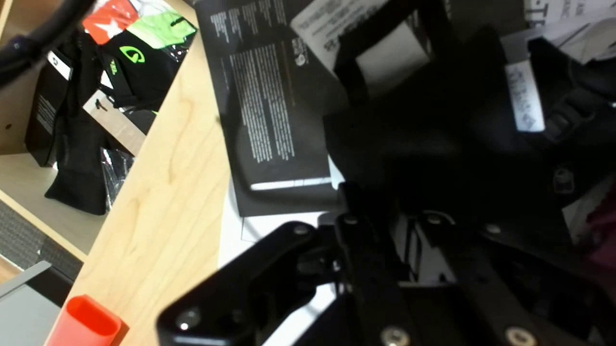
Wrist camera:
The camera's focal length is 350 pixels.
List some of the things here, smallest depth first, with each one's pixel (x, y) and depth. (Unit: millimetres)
1. white paper sheet: [238, 234]; 226 mm
2. red plastic cup: [83, 321]; 257 mm
3. black strap with buckle: [121, 94]; 418 mm
4. black box: [52, 87]; 440 mm
5. clear plastic bag: [116, 165]; 459 mm

